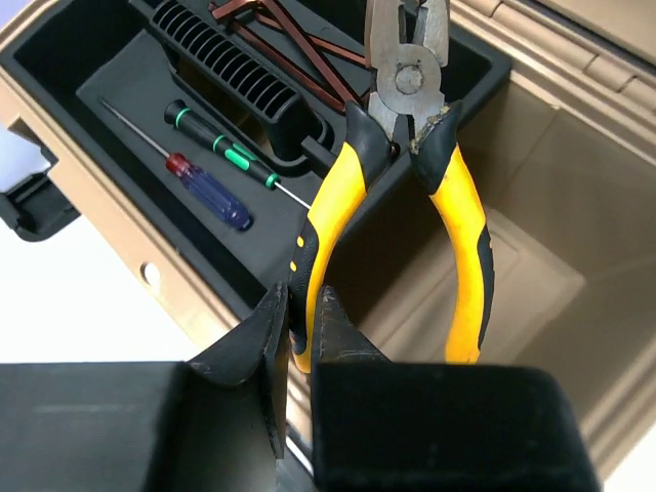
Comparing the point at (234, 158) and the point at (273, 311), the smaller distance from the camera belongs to the point at (273, 311).
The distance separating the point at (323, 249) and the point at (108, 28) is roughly 29.6 cm.
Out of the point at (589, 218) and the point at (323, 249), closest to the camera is the point at (323, 249).
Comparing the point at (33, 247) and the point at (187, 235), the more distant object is the point at (33, 247).
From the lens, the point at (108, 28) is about 30.8 cm away.
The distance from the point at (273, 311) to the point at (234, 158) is 18.3 cm.
